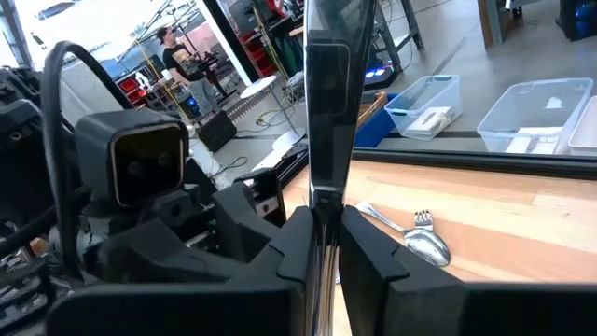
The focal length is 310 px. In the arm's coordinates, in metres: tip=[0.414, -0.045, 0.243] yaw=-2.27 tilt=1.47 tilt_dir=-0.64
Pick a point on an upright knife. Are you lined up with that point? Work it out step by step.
Upright knife: at (328, 104)
Going straight down, the gripper lands at: (325, 220)
Offset right in the image ≈ 0.020 m
Offset up in the image ≈ 0.001 m
Image right, in the arm's axes = (cos(yaw), sin(yaw)) = (cos(-2.27), sin(-2.27)) = (-0.644, -0.765)
Image up, in the arm's axes = (-sin(yaw), cos(yaw)) = (0.765, -0.644)
Move = offset right * image right + offset up * image up = 0.020 * (-0.644, -0.765) + 0.001 * (0.765, -0.644) = (-0.012, -0.016) m
Goal = tip + move = (0.414, -0.045) + (-0.012, -0.016) = (0.402, -0.061) m
Length of the move = sqrt((-0.012)^2 + (-0.016)^2) = 0.02000 m
Lined up (within 0.02 m)? 0.02000 >= 0.02, so no
